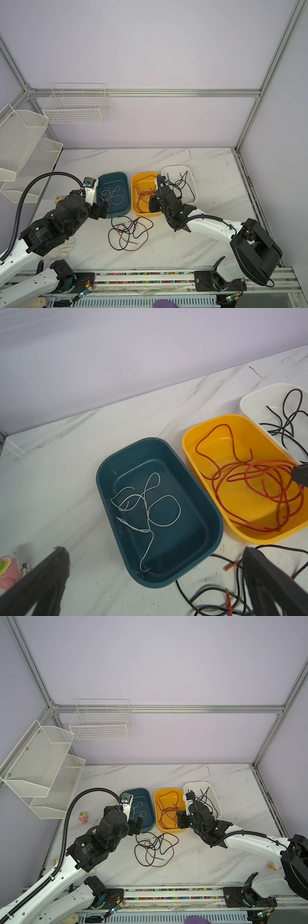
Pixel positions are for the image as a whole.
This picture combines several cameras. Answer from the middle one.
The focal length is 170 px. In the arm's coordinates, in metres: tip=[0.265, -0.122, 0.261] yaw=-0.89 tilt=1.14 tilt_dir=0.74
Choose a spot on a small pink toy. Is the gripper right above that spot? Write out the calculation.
Small pink toy: pixel (6, 570)
Spot straight below the gripper: (175, 591)
Gap right in the picture ≈ -0.267 m
Gap up in the picture ≈ 0.026 m
Picture right, in the arm's axes = (cos(yaw), sin(yaw)) = (cos(-0.89), sin(-0.89)) = (0.629, -0.777)
Picture up, in the arm's axes = (-sin(yaw), cos(yaw)) = (0.777, 0.629)
Move = gap right × picture right + gap up × picture up = -0.267 × (0.629, -0.777) + 0.026 × (0.777, 0.629) = (-0.148, 0.224) m
Goal = tip + move = (0.265, -0.122) + (-0.148, 0.224) = (0.117, 0.102) m
Length of the move = √((-0.148)² + 0.224²) = 0.268 m
Lined up (within 0.02 m)? 0.268 ≥ 0.02, so no
